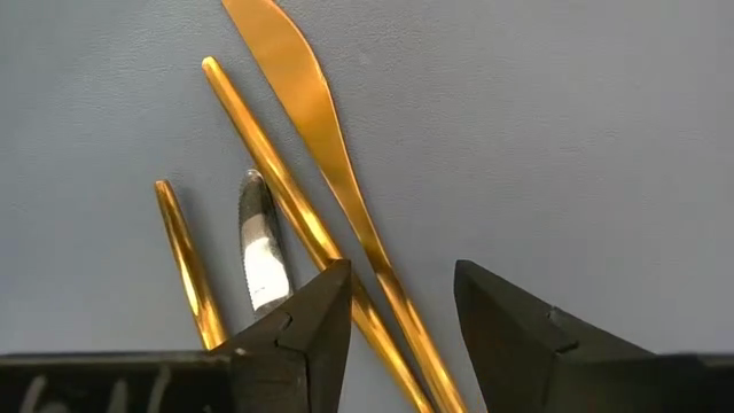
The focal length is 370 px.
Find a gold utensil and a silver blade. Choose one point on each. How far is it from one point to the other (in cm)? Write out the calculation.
Gold utensil: pixel (299, 211), depth ≈ 11.1 cm
Silver blade: pixel (264, 263), depth ≈ 11.3 cm
Gap in the image plane ≈ 1.9 cm
Depth gap = 11.3 − 11.1 = 0.2 cm
Distance = √(gap in the image plane² + depth gap²) = √(1.9² + 0.2²) = 1.9 cm
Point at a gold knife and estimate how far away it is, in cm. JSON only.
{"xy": [279, 46], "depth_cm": 10.3}
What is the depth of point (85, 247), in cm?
12.4
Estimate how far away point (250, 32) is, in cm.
10.2
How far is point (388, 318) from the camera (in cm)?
12.4
